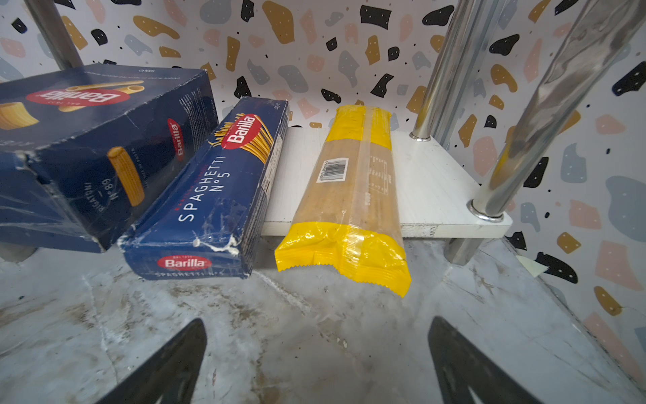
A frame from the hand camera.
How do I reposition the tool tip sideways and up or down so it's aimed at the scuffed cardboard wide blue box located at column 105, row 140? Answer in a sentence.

Correction is 142 millimetres to the left and 54 millimetres up.

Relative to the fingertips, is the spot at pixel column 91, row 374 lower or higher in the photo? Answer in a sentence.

In the photo, the spot at pixel column 91, row 374 appears lower than the fingertips.

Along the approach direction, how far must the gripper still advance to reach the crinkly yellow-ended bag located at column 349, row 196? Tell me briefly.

95 millimetres more.

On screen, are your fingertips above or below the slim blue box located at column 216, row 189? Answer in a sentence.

The fingertips appear below the slim blue box located at column 216, row 189 in the picture.

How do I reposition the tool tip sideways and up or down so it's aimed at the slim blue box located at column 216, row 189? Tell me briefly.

Approximately 69 millimetres to the left and 26 millimetres up.

